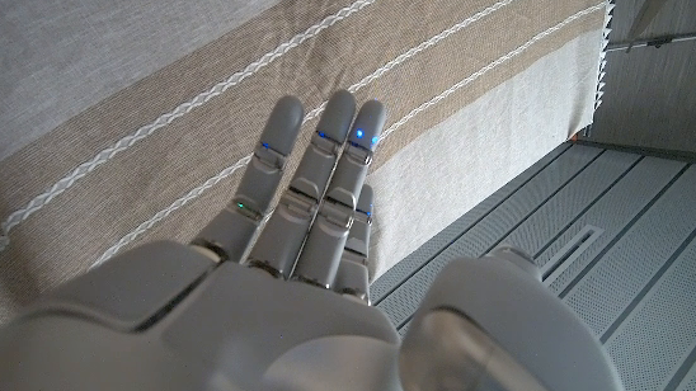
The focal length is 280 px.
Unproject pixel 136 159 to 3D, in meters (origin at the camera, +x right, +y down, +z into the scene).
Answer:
(-0.315, -0.049, 0.426)

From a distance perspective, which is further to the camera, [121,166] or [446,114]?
[446,114]

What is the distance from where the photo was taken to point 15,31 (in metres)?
0.335

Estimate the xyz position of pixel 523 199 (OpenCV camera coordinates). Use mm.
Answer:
(1091, 30, 1747)

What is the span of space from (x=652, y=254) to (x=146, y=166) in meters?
1.884

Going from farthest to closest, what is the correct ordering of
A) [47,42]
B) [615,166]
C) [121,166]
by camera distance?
[615,166] → [121,166] → [47,42]

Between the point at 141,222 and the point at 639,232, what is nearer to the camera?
the point at 141,222

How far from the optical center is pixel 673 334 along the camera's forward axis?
3.311 ft

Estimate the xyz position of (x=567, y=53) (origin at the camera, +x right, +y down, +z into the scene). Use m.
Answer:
(0.608, -0.360, 0.804)

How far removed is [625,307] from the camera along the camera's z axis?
1128 millimetres

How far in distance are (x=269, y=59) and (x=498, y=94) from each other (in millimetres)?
570

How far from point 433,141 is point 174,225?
1.850ft

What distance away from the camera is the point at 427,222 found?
75.8 centimetres

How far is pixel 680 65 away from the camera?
1441mm

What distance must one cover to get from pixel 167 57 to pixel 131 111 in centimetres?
8.6

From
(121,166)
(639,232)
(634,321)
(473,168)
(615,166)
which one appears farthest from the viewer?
(615,166)

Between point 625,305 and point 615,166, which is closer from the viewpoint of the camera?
point 625,305

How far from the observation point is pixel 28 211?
0.377 m

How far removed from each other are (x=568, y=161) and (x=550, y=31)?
1459 millimetres

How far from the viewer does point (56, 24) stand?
35.1 centimetres

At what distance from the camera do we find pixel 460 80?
2.178ft

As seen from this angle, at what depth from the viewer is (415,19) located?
57.0cm

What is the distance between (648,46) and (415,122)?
1742mm
